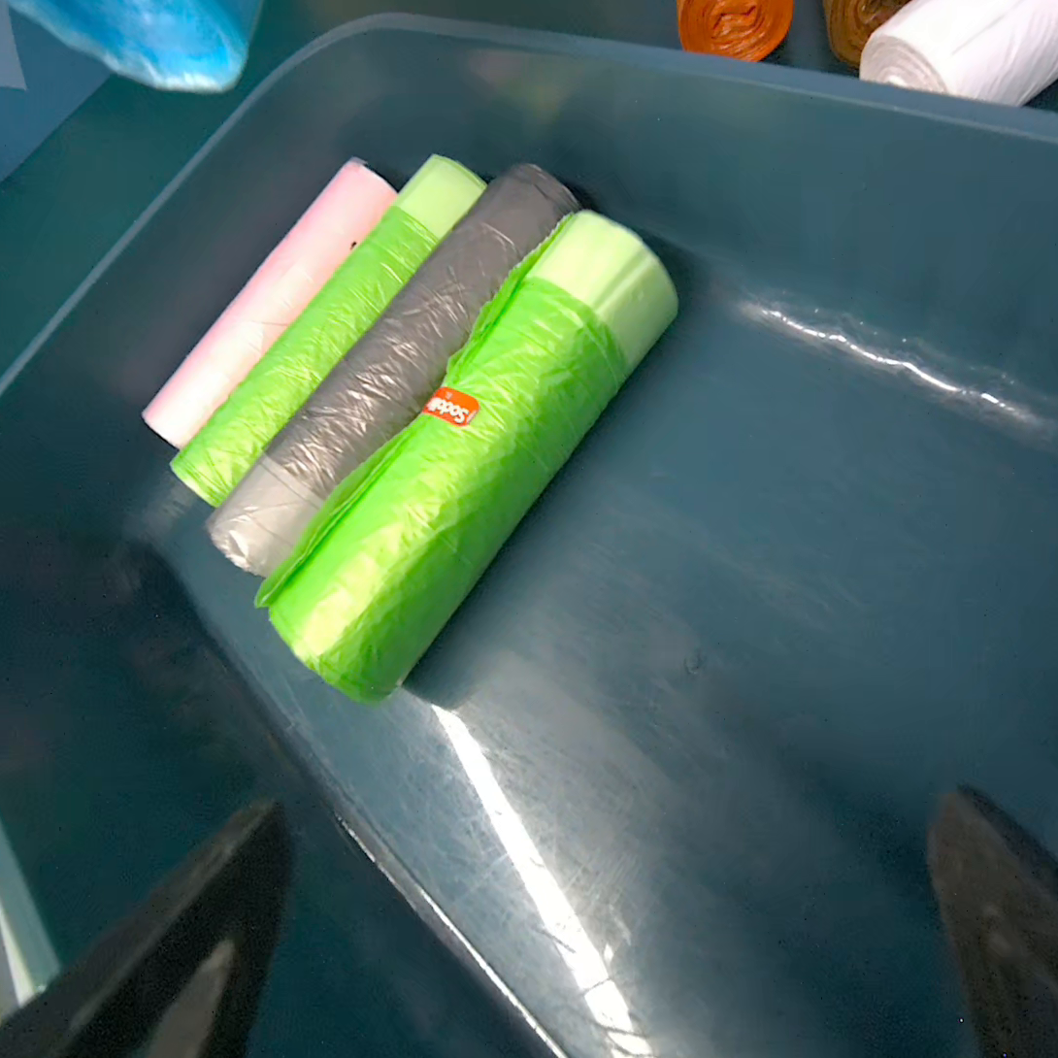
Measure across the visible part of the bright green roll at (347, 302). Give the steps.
Actual size ≈ 14.8 cm
Opposite edges: (190, 488), (462, 167)
Size in the image = √((462 − 190)² + (488 − 167)²) = 421 px
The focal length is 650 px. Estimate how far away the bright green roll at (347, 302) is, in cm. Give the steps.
Depth = focal length × actual size ÷ size in the image = 650 × 14.8 ÷ 421 = 22.9 cm
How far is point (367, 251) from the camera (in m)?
0.250
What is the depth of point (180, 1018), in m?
0.081
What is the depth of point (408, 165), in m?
0.288
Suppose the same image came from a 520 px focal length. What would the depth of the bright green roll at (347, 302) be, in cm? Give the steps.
Depth = focal length × actual size ÷ size in the image = 520 × 14.8 ÷ 421 = 18.3 cm
